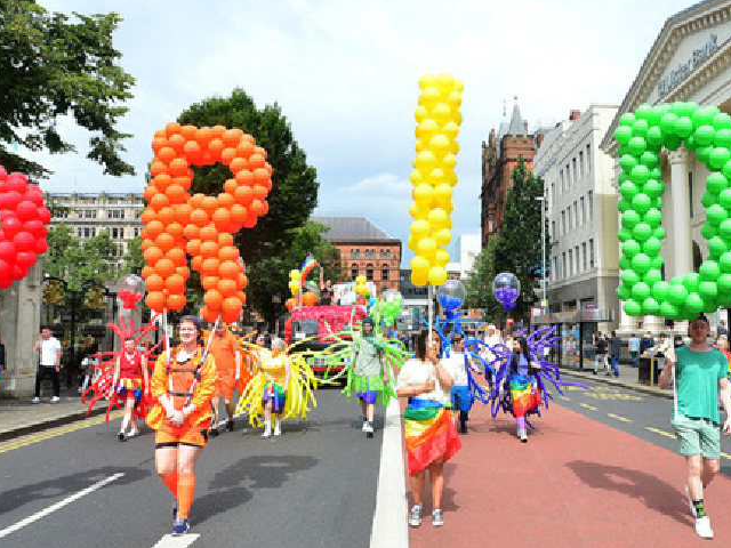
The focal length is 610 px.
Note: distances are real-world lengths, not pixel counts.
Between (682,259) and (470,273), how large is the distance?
28470 millimetres

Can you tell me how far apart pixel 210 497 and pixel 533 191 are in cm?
4792

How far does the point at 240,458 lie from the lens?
28.7 ft

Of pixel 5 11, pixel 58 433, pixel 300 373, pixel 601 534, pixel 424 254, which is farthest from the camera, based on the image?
pixel 5 11

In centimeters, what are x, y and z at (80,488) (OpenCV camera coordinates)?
(-322, 243, 715)

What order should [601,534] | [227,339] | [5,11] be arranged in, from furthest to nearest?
[5,11]
[227,339]
[601,534]

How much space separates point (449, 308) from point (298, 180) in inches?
1064

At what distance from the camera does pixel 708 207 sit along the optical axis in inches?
256

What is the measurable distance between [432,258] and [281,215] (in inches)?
1190

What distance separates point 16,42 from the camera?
49.4 ft

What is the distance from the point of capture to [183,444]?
5397 millimetres

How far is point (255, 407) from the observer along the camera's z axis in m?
9.27

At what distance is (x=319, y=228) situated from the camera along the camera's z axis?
200 ft

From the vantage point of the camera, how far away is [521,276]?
164ft

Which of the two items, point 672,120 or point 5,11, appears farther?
point 5,11

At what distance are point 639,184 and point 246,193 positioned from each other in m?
4.57

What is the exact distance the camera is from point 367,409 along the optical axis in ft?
34.7

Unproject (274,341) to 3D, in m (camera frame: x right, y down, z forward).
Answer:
(-1.42, 1.08, 9.78)

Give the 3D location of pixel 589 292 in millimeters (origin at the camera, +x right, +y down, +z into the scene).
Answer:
(15941, 1338, 42482)

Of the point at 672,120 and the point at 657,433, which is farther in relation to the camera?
the point at 657,433

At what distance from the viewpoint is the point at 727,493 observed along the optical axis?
21.1 feet

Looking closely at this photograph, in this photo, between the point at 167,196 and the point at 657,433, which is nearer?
the point at 167,196

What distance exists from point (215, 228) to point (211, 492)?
289 centimetres
